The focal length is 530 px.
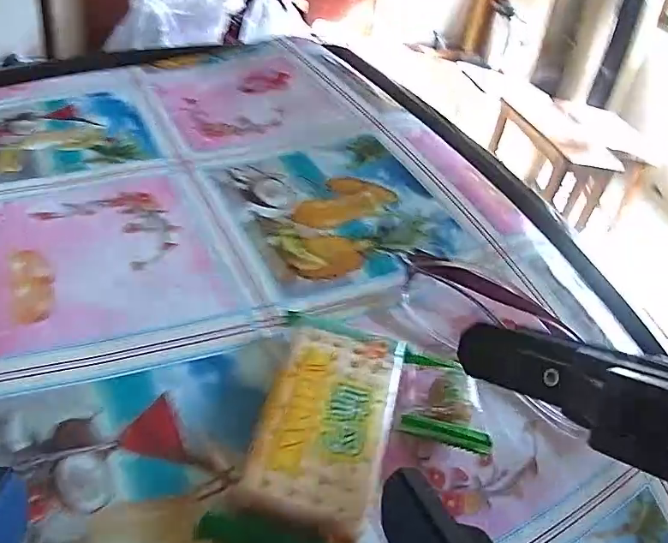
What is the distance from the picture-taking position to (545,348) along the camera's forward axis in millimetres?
151

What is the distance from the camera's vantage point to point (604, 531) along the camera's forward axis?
0.657 ft

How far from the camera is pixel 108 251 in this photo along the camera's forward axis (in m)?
0.26

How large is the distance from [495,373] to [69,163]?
288mm

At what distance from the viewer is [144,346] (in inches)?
8.63

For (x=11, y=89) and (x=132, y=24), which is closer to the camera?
(x=11, y=89)

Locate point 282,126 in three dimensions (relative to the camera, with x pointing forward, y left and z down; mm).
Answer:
(385, 35, -109)

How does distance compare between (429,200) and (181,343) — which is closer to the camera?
(181,343)

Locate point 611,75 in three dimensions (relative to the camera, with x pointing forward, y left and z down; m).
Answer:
(2.329, -1.482, -1.016)

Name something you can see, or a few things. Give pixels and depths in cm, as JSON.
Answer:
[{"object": "cracker packet", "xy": [319, 429], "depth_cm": 18.8}]

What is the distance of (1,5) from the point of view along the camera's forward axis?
1061 mm

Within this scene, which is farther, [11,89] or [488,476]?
[11,89]

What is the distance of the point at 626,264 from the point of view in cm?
177.4

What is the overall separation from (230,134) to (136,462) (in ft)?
0.84

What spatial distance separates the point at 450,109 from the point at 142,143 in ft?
5.26

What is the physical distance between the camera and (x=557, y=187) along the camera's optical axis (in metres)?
1.38

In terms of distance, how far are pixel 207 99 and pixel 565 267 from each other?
0.30 metres

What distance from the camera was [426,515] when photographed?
0.09 meters
